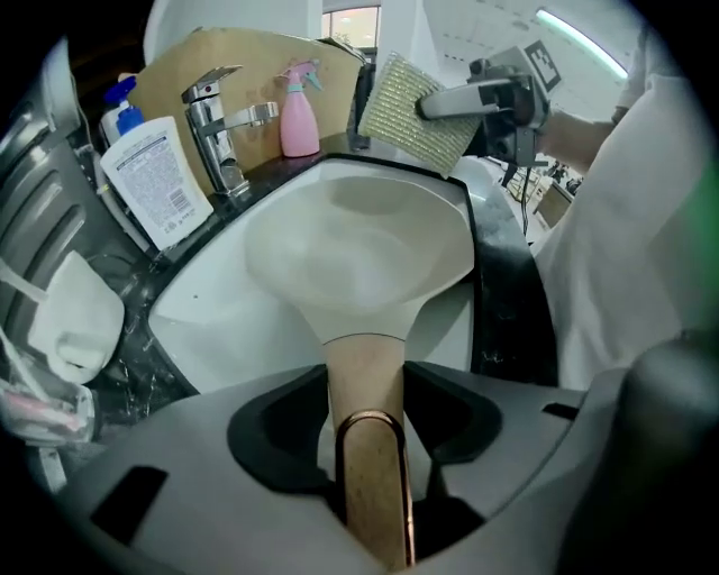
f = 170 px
Find the real distance, not the image one, between the point at 399,158 and the point at 457,355. Use cm. No need to be exact. Answer: 39 cm
For the log: distance between the point at 447,213 and the point at 366,380? Use cm. No need to be exact. Answer: 25 cm
What's the distance from my viewpoint to the point at 447,213? Use cm. No need to be exact. Answer: 23 cm
Compute the depth of the point at 366,380 in camera coordinates. Use cm. No need to be exact. Answer: 8 cm
